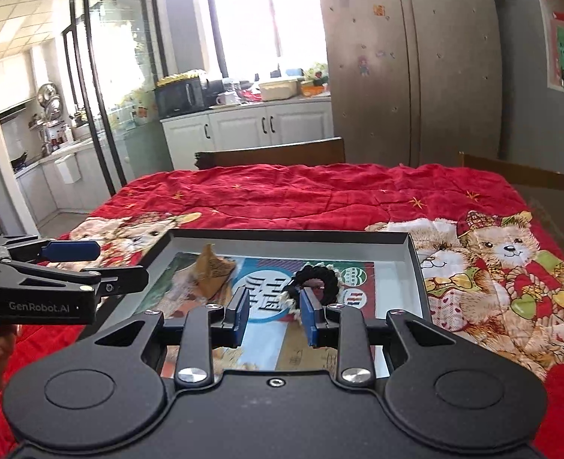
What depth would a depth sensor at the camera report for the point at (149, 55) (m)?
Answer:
1.8 metres
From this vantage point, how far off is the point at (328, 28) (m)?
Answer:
1.0 metres
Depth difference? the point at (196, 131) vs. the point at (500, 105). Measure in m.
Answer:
1.0 metres
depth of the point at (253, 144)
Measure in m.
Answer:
1.9 metres
